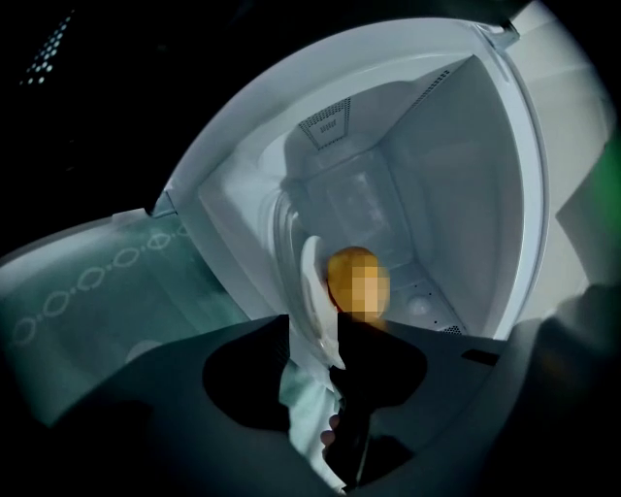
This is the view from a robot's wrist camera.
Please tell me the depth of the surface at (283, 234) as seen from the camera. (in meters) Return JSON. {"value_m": 0.135}
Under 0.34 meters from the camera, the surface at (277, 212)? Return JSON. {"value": true}
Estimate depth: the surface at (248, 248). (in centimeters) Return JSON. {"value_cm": 9.5}
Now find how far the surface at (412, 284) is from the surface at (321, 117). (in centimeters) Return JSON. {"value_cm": 31.4}
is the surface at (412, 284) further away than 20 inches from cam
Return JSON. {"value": false}
